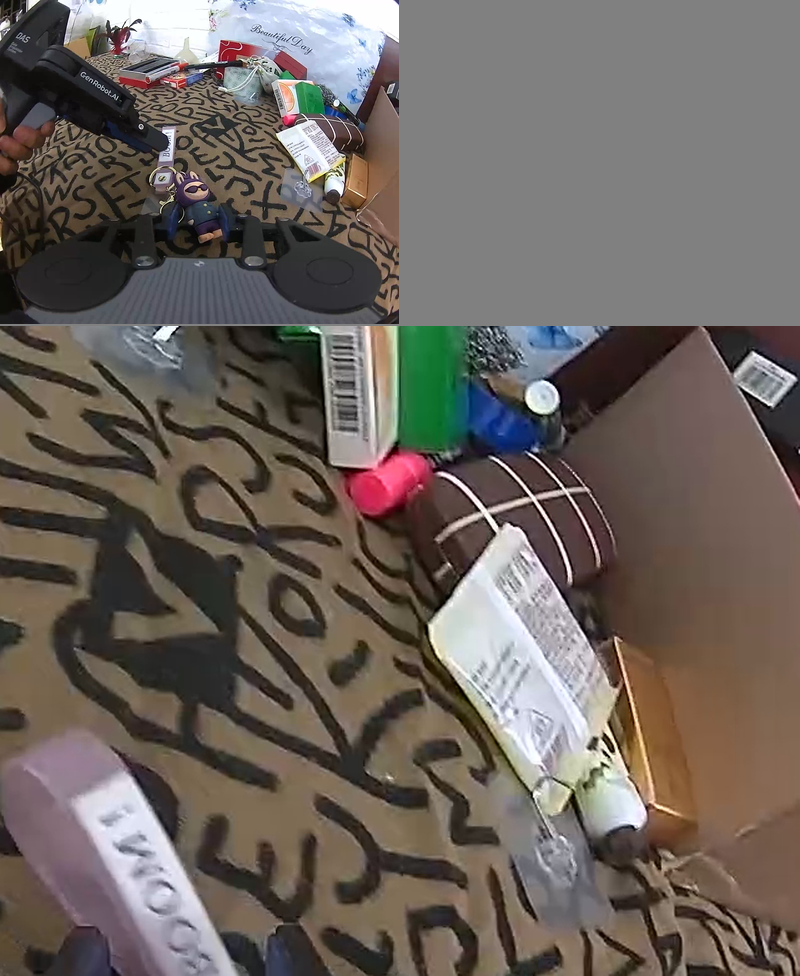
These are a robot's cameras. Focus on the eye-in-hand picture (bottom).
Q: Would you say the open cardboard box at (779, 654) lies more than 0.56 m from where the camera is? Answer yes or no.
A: No
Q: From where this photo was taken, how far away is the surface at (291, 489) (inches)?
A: 12.2 in
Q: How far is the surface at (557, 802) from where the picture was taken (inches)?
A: 12.4 in
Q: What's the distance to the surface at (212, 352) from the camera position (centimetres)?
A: 33.2 cm
